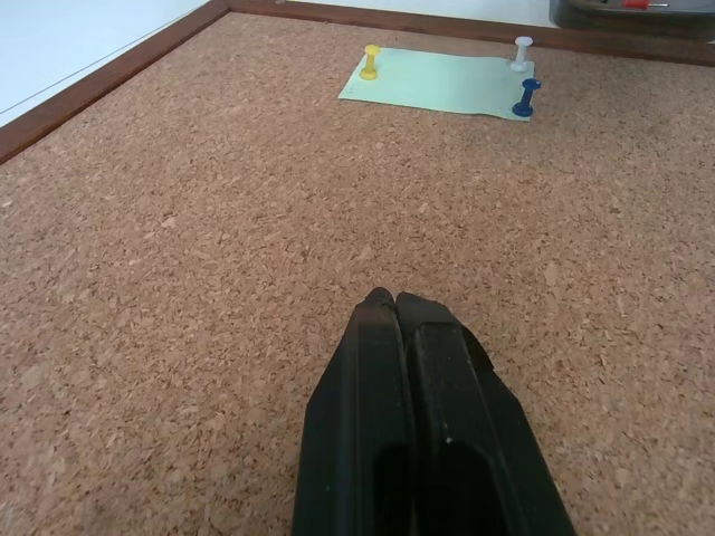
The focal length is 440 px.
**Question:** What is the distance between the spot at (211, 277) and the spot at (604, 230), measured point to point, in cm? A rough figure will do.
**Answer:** 11 cm

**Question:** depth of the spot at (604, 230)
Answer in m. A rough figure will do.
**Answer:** 0.12 m

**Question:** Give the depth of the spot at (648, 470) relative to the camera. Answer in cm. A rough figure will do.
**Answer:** 8 cm

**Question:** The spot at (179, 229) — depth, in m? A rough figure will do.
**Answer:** 0.13 m

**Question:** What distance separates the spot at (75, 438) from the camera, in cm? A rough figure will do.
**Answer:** 9 cm

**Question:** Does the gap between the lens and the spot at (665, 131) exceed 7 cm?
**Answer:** yes

